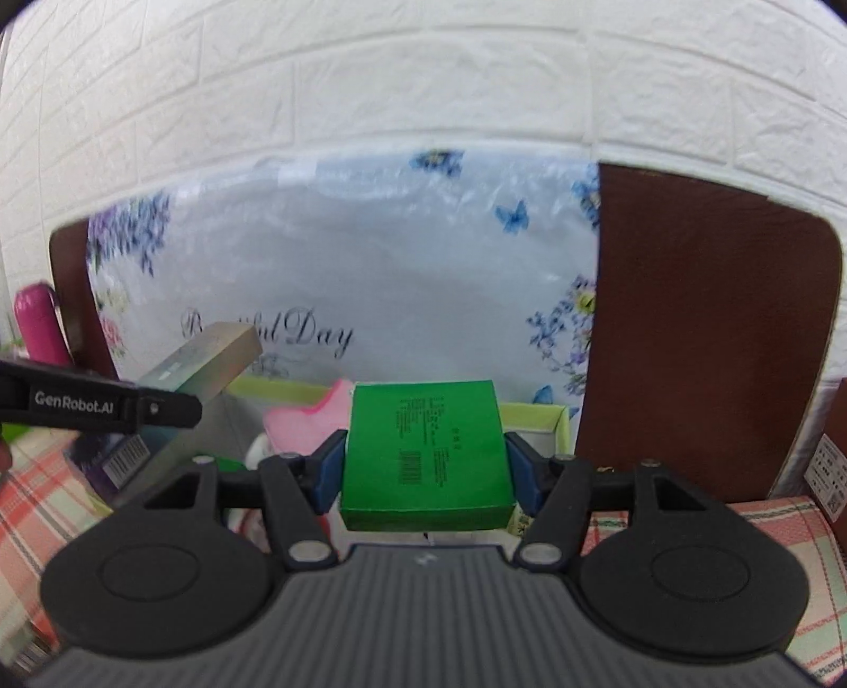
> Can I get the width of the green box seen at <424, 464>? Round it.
5 cm
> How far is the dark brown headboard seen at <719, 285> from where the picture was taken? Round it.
19 cm
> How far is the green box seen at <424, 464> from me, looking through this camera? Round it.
13 cm
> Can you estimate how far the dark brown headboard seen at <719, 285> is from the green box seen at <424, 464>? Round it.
21 cm
